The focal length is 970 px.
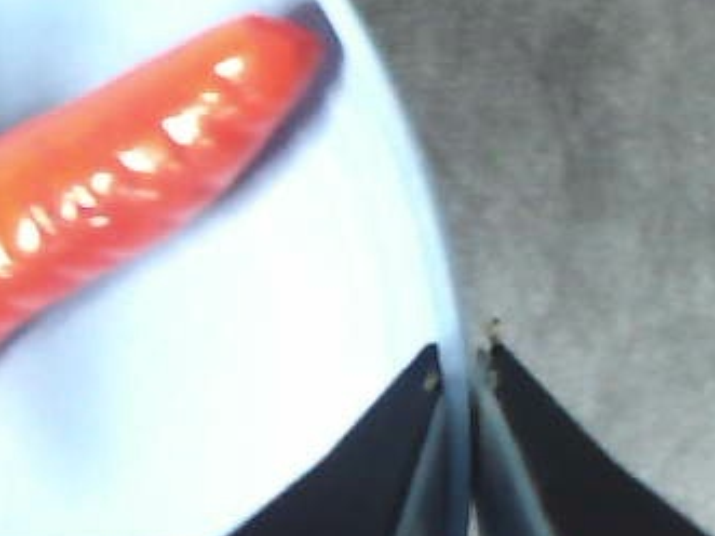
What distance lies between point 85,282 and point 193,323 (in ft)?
0.082

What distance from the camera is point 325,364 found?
166mm

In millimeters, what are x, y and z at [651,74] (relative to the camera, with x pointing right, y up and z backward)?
(63, 42, -203)

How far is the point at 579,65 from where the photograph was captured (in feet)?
0.701

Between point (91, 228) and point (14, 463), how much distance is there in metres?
0.064

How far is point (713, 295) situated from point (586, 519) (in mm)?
126

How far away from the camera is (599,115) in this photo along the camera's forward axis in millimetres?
211

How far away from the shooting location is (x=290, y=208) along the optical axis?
165 mm

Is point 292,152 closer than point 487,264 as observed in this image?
Yes

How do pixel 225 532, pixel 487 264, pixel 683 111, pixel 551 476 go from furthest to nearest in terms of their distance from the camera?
pixel 487 264, pixel 683 111, pixel 225 532, pixel 551 476

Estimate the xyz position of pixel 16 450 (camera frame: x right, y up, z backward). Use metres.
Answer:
(-0.066, -0.035, -0.203)

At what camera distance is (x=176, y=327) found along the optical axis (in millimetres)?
183

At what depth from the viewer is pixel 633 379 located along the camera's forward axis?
0.689 ft

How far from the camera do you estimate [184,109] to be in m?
0.152

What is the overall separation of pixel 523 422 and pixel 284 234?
72 mm

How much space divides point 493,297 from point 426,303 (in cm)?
8.1

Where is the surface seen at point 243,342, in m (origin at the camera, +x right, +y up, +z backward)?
(-0.020, -0.013, -0.175)

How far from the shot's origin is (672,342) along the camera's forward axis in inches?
8.04

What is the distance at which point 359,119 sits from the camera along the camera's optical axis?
0.503 feet

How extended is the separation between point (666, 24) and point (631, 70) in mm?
12

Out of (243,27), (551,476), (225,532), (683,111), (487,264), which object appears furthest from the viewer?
(487,264)

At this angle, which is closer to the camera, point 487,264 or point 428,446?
point 428,446
